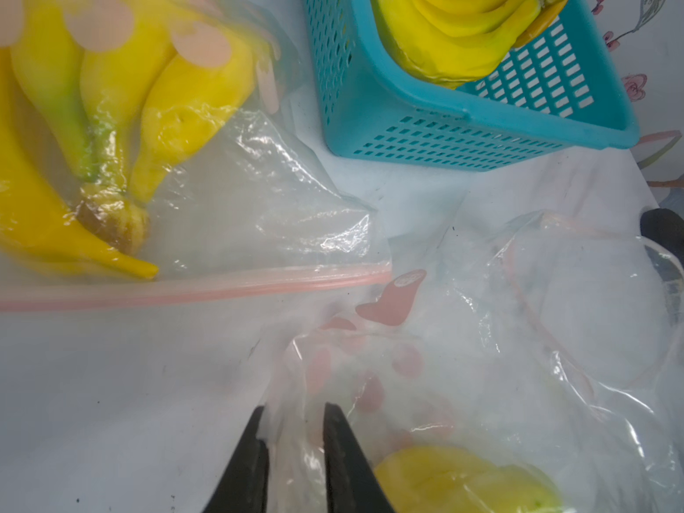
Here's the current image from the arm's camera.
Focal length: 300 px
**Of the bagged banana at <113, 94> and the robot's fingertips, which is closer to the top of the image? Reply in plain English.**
The bagged banana at <113, 94> is nearer the top of the image than the robot's fingertips.

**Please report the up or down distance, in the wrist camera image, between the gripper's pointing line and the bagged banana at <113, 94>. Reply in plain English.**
Move 0.089 m up.

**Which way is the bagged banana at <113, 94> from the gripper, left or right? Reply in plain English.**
It's left for the bagged banana at <113, 94>.

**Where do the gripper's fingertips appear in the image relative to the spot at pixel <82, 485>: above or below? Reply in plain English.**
The gripper's fingertips appear above the spot at pixel <82, 485> in the image.

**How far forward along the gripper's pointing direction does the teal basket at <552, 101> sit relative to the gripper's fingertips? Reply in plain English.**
0.242 m along the approach axis.

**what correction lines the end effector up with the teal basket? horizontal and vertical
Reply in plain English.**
0.236 m right and 0.084 m up in the gripper frame.

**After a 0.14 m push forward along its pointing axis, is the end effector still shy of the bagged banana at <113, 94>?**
No

